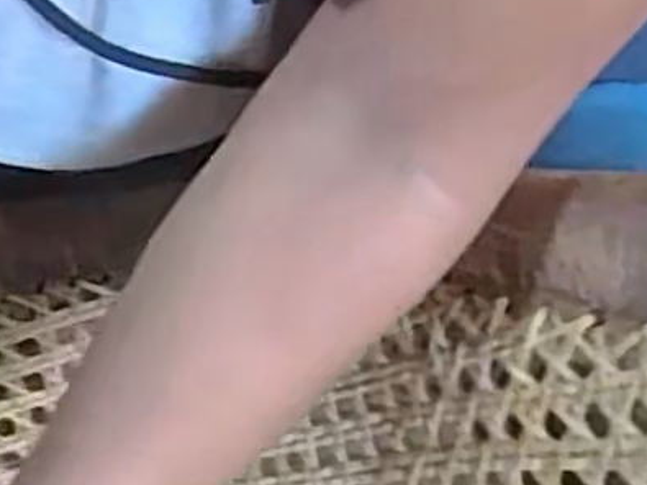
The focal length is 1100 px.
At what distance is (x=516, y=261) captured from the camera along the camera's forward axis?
34.1 centimetres

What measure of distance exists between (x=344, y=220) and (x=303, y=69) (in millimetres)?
54

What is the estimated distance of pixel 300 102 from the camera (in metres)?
0.331

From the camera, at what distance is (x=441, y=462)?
1.225 ft

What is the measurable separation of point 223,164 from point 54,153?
0.349ft

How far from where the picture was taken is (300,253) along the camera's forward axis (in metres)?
0.315

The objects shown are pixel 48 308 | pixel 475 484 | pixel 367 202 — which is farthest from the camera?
pixel 48 308

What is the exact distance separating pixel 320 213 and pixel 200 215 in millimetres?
44

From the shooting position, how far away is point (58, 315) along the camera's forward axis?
1.571 ft

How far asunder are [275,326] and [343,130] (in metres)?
0.059

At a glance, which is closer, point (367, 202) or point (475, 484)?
point (367, 202)

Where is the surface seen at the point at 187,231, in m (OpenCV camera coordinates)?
(-0.042, -0.003, 0.340)

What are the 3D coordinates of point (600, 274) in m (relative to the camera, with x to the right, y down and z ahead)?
(0.075, 0.008, 0.318)

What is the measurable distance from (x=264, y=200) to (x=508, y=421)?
100 mm

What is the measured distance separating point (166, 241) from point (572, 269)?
0.120 meters

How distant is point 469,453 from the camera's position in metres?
0.364

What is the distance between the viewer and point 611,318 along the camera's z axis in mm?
316

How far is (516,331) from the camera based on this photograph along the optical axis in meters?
0.341

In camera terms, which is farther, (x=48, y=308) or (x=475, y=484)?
(x=48, y=308)

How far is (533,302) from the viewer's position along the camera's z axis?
33.6 cm

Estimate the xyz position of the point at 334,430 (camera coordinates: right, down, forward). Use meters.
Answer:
(0.003, 0.066, 0.406)

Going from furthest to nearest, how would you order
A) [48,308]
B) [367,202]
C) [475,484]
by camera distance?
[48,308] → [475,484] → [367,202]
